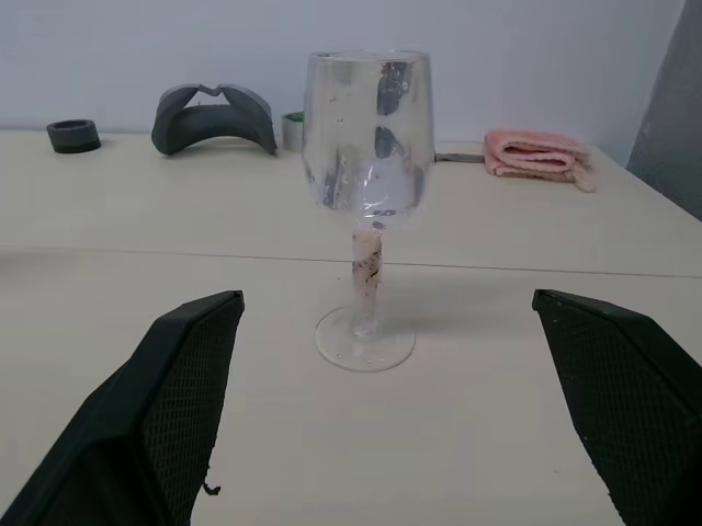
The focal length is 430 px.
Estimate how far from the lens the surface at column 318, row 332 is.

0.298 m.

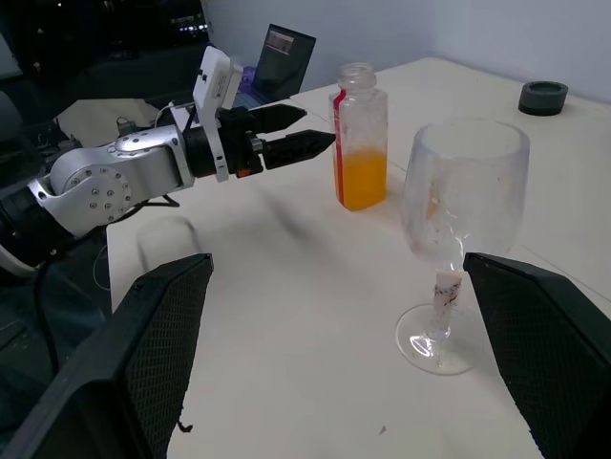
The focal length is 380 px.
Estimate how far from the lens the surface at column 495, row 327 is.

0.089 m.

